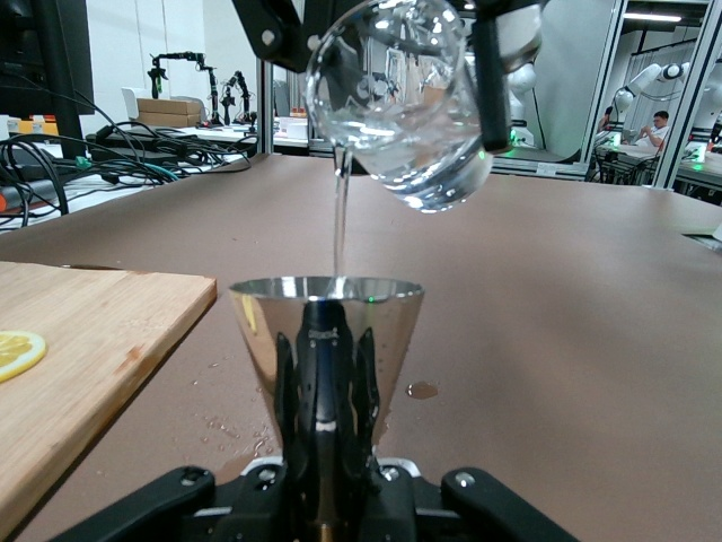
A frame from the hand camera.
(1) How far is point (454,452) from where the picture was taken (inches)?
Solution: 8.9 inches
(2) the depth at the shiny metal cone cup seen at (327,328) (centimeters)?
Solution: 9.6 centimeters
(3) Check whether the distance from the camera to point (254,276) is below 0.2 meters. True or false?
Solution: False
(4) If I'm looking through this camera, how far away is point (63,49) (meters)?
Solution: 0.818 meters
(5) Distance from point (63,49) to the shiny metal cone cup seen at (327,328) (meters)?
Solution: 1.014 meters
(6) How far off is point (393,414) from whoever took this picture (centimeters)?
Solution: 25.0 centimeters
